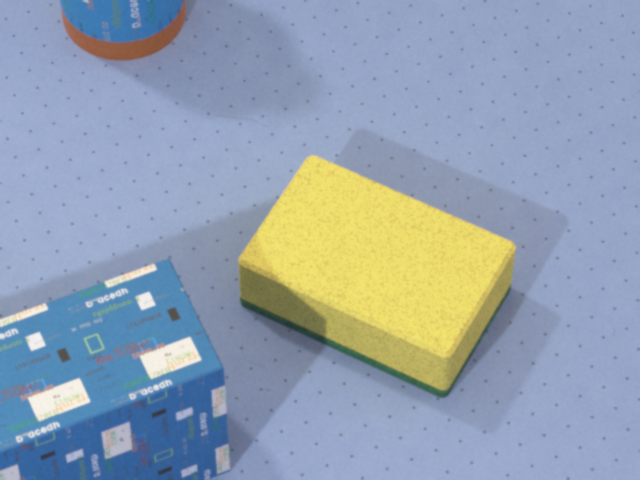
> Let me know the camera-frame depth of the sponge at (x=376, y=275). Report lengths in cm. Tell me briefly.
Depth: 112.5 centimeters.
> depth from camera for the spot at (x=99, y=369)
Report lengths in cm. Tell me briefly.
The spot at (x=99, y=369) sits about 103.3 centimeters away.
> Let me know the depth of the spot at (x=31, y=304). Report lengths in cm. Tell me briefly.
Close to 116.1 centimeters.
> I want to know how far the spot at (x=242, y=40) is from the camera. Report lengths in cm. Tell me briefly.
Depth: 125.4 centimeters.
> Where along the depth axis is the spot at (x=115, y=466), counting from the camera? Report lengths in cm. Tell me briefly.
I'd estimate 106.1 centimeters.
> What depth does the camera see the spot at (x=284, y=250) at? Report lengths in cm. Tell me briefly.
About 113.3 centimeters from the camera.
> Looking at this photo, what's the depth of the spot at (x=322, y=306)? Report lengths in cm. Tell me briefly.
112.1 centimeters or so.
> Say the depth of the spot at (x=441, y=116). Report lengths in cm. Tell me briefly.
The depth is 122.6 centimeters.
